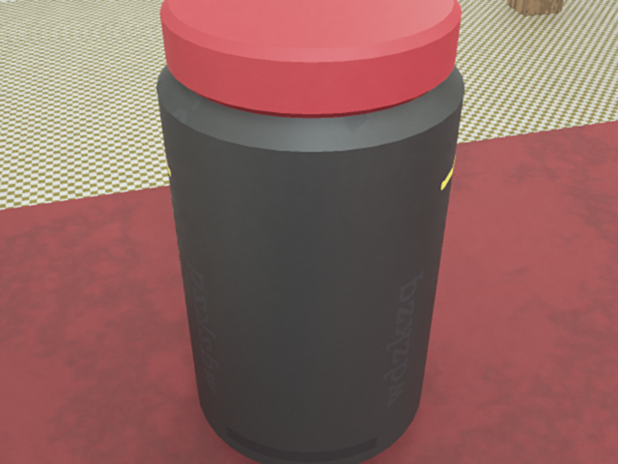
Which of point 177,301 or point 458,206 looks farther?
point 458,206

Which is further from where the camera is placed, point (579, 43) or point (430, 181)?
point (579, 43)

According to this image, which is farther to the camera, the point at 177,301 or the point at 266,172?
the point at 177,301

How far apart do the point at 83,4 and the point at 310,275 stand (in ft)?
11.192

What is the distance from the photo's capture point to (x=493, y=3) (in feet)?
10.681

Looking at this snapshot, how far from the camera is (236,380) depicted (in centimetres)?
19.3

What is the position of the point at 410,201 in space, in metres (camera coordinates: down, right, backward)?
(-0.007, 0.023, -0.160)

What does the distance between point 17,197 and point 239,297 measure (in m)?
1.933

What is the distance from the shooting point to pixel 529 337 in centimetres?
26.1

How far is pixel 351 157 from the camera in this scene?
5.73 inches

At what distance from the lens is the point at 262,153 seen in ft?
0.478

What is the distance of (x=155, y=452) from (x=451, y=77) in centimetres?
14.4

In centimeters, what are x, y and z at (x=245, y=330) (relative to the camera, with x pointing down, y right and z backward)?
(2.5, -1.6, -17.9)

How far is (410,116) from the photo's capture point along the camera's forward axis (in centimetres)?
15.0

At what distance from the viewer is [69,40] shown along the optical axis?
2879mm

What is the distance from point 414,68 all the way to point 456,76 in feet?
0.092

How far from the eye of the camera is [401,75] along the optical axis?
0.143m
